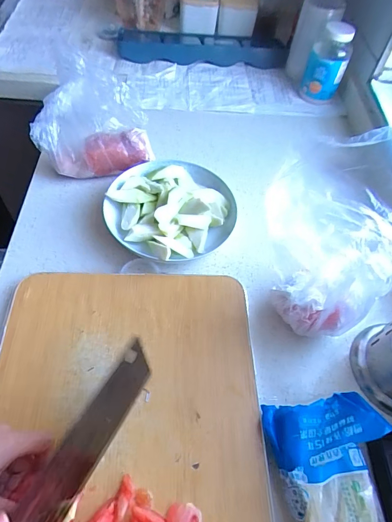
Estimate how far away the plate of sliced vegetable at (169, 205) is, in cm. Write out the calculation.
Edge pixels: (102, 211), (236, 211)
Real size ≈ 20.0 cm
Size in pixels = 236 - 102 = 134 px
Focal length ≈ 360 px
Depth = focal length × real size / size in pixels = 360 × 20.0 / 134 = 53.7 cm
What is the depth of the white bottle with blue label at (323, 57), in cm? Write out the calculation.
Edge pixels: (344, 22), (312, 102)
Real size ≈ 17.9 cm
Size in pixels = √((344 - 312)² + (102 - 22)²) = 86 px
Depth = focal length × real size / size in pixels = 360 × 17.9 / 86 = 74.9 cm
